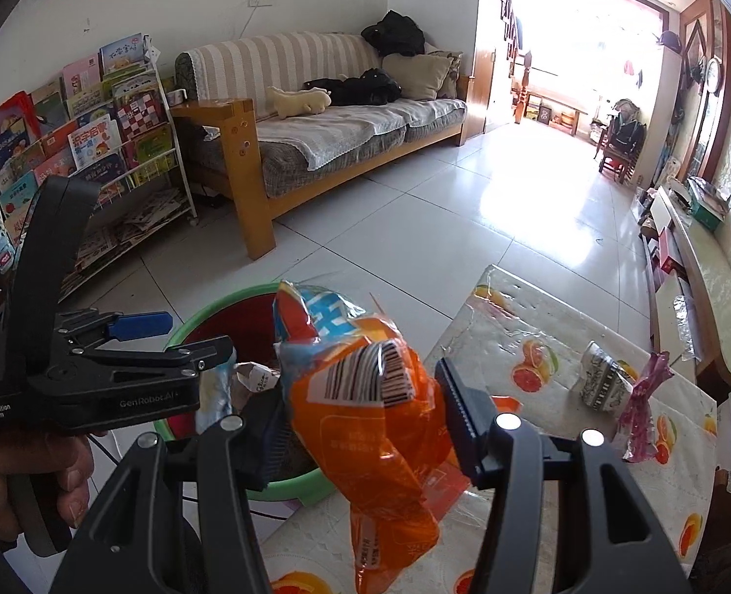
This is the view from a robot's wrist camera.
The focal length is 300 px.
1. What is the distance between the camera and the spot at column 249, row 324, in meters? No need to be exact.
0.37 meters
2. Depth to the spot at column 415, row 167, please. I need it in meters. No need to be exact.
1.71 meters
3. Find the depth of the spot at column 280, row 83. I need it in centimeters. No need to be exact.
123 centimeters
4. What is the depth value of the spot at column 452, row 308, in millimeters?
954 millimeters
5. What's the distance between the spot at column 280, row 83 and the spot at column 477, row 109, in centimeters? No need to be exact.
169 centimeters
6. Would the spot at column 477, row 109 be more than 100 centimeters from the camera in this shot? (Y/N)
Y
